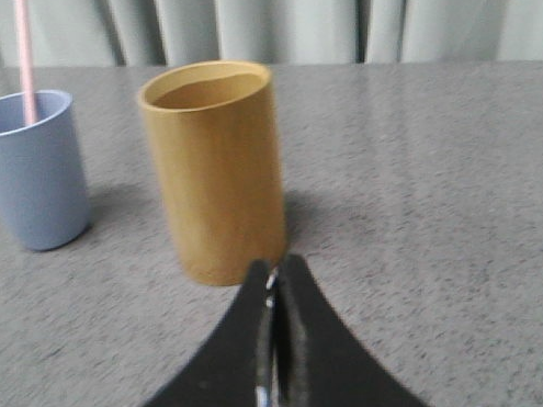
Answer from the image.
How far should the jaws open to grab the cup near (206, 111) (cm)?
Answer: 7.6 centimeters.
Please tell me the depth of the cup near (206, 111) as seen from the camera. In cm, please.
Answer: 29.6 centimeters.
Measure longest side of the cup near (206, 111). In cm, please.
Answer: 14.7 centimeters.
